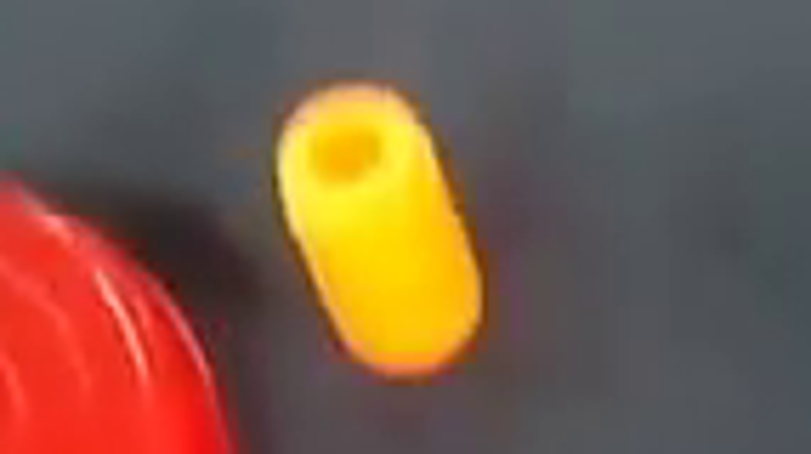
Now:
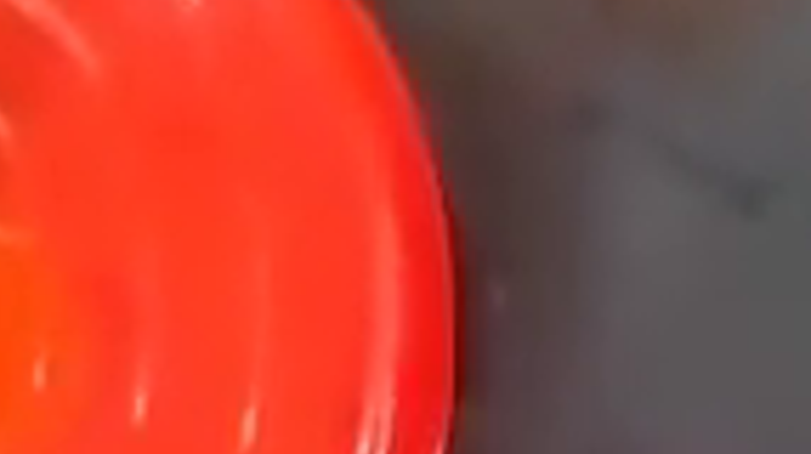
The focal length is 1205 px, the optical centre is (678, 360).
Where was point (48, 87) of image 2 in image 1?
out of view
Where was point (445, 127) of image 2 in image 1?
out of view
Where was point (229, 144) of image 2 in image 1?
out of view
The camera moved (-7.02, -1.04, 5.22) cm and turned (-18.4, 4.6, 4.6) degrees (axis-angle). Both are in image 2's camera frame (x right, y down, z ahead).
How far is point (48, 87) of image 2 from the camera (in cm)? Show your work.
Match in image 1: out of view, so can't triangulate
Estimated depth ≈ 13.8 cm
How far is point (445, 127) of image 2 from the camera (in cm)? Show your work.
Match in image 1: out of view, so can't triangulate
Estimated depth ≈ 16.5 cm
